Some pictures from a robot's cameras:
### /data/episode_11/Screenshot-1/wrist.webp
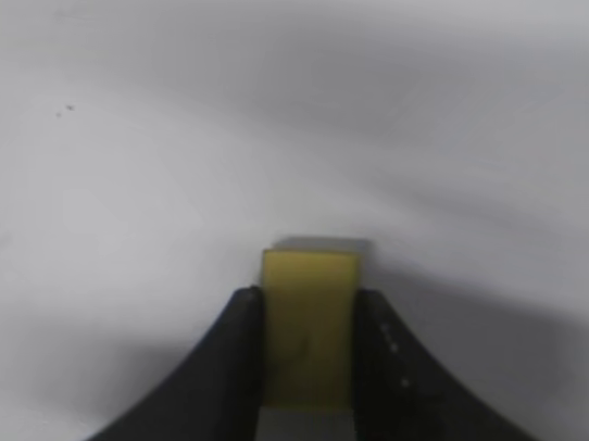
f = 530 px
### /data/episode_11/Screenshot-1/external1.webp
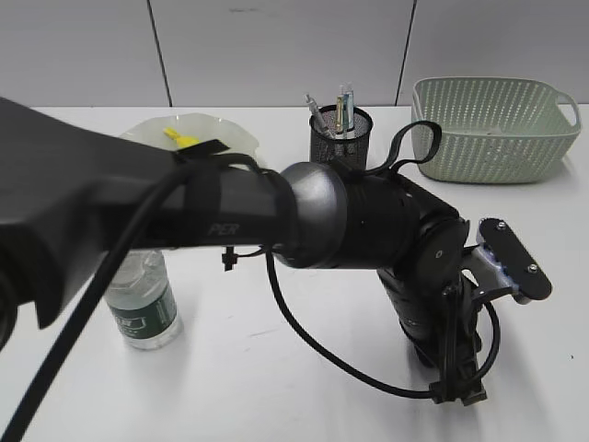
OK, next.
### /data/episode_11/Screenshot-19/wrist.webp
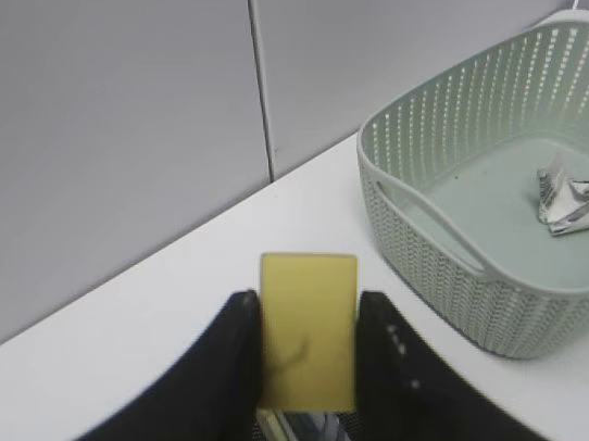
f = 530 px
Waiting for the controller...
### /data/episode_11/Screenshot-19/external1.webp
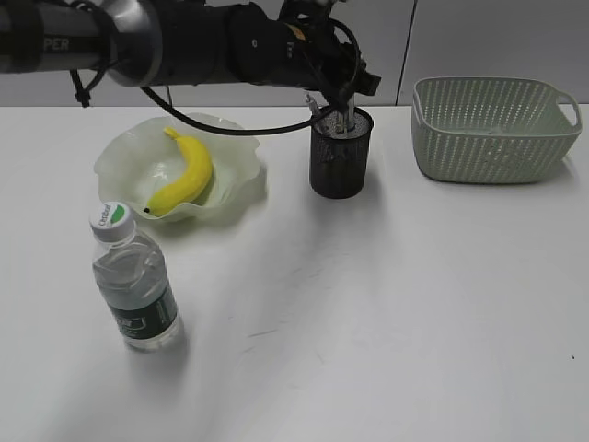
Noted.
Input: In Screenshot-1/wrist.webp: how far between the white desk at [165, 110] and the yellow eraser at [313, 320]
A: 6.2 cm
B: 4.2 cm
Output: A
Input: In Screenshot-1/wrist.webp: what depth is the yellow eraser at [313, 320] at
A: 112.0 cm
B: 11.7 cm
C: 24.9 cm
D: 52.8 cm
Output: B
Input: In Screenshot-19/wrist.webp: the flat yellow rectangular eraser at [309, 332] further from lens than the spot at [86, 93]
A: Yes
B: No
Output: B
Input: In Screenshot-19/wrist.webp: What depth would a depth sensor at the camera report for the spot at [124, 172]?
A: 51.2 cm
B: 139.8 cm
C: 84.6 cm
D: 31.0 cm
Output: D
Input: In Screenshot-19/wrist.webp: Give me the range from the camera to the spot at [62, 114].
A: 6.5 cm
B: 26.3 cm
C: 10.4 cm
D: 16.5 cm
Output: B
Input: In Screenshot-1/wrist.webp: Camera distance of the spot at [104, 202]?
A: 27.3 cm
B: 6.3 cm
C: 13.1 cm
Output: C
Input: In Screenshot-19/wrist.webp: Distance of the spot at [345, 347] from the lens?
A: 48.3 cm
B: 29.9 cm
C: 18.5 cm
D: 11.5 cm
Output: D
